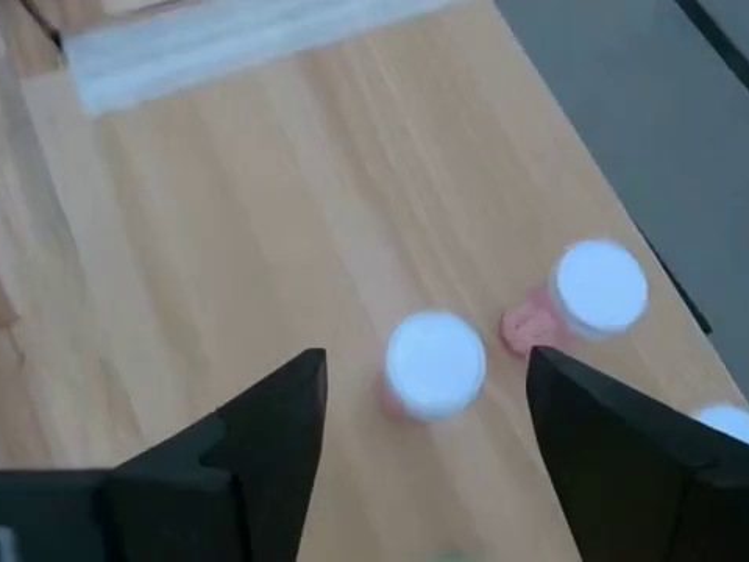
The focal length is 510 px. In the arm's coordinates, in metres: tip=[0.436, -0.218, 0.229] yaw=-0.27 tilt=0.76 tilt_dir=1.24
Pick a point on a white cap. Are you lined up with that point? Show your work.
White cap: pixel (436, 356)
Spot straight below the gripper: (420, 388)
Error right in the picture ≈ 0.004 m
Error up in the picture ≈ 0.008 m
Picture right, in the arm's axes = (cos(yaw), sin(yaw)) = (cos(-0.27), sin(-0.27)) = (0.964, -0.267)
Picture up, in the arm's axes = (-sin(yaw), cos(yaw)) = (0.267, 0.964)
Move = error right * picture right + error up * picture up = 0.004 * (0.964, -0.267) + 0.008 * (0.267, 0.964) = (0.006, 0.007) m
Target = tip + move = (0.436, -0.218) + (0.006, 0.007) = (0.442, -0.211) m
Length of the move = sqrt(0.006^2 + 0.007^2) = 0.009 m
Lined up (within 0.02 m)? 0.009 < 0.02, so yes
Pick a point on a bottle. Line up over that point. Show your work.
Bottle: pixel (589, 303)
Spot straight below the gripper: (420, 388)
Error right in the picture ≈ 0.047 m
Error up in the picture ≈ 0.024 m
Picture right, in the arm's axes = (cos(yaw), sin(yaw)) = (cos(-0.27), sin(-0.27)) = (0.964, -0.267)
Picture up, in the arm's axes = (-sin(yaw), cos(yaw)) = (0.267, 0.964)
Move = error right * picture right + error up * picture up = 0.047 * (0.964, -0.267) + 0.024 * (0.267, 0.964) = (0.052, 0.011) m
Target = tip + move = (0.436, -0.218) + (0.052, 0.011) = (0.488, -0.207) m
Length of the move = sqrt(0.052^2 + 0.011^2) = 0.053 m
Already lined up (within 0.02 m)? 0.053 >= 0.02, so no
